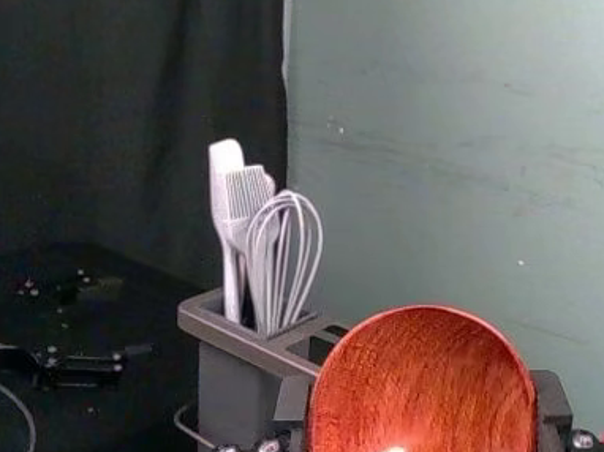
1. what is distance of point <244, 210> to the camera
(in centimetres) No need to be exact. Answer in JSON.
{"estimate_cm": 39}
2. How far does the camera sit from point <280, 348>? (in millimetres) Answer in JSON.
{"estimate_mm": 361}
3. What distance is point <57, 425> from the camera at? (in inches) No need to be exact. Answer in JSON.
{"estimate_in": 22}
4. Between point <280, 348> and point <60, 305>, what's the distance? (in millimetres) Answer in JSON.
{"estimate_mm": 226}
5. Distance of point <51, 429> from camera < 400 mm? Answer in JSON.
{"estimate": false}
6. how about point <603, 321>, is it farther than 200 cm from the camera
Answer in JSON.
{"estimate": false}
